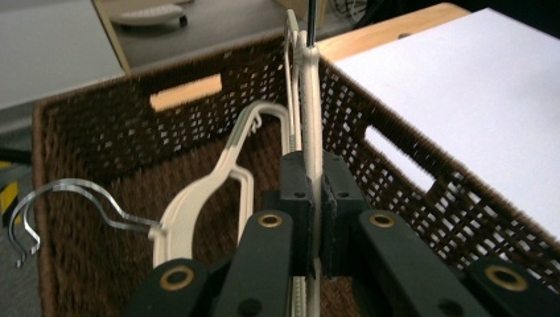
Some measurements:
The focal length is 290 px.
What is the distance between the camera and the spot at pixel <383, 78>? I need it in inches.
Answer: 19.0 inches
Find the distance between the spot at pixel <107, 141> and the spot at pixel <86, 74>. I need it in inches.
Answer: 46.9 inches
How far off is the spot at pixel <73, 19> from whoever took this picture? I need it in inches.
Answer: 42.3 inches
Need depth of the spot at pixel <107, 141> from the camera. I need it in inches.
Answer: 11.5 inches
